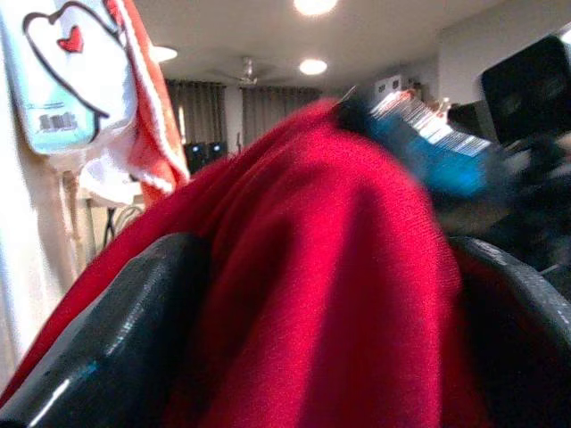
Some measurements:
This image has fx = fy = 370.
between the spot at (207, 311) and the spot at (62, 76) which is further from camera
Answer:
the spot at (62, 76)
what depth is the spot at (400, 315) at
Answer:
0.063 m
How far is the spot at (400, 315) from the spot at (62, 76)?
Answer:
0.447 m
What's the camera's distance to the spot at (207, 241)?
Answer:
0.091 m
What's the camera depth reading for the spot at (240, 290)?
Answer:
0.069 m
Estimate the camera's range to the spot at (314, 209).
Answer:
0.067 m
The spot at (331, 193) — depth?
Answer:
0.069 m
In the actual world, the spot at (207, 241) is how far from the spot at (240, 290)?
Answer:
0.026 m
